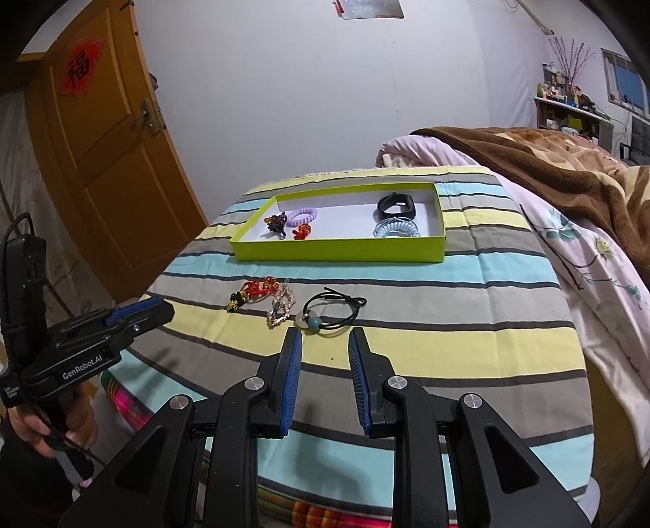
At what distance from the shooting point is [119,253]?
44.94 inches

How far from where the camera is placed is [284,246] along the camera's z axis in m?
0.30

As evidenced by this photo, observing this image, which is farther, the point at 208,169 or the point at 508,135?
the point at 208,169

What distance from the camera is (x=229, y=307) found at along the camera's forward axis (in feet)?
0.89

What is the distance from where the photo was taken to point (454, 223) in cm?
29.6

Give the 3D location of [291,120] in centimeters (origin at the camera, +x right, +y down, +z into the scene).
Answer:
(-17.5, -83.4, 118.3)

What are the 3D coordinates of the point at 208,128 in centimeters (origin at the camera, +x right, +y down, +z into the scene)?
(-63.3, -80.2, 111.1)

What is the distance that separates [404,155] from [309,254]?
592 mm

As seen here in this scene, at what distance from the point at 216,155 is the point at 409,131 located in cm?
116.4

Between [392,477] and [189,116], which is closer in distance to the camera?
[392,477]

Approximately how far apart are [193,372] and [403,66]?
1665 mm

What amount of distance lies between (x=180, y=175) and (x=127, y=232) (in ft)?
1.67

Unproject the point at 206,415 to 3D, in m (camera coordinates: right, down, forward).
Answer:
(-0.038, 0.047, 0.066)

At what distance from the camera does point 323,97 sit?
3.691 ft

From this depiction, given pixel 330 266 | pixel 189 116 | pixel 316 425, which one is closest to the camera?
pixel 316 425

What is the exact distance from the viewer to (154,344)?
0.837ft

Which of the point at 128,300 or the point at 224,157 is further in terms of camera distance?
the point at 128,300

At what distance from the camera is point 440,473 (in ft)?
0.13

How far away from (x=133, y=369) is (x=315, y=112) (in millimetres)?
1392

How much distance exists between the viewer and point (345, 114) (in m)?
1.20

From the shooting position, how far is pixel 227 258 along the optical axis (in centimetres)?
36.5

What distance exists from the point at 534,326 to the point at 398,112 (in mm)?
1492

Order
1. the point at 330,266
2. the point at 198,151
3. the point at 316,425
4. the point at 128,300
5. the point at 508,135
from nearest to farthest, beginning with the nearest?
the point at 316,425
the point at 330,266
the point at 508,135
the point at 198,151
the point at 128,300
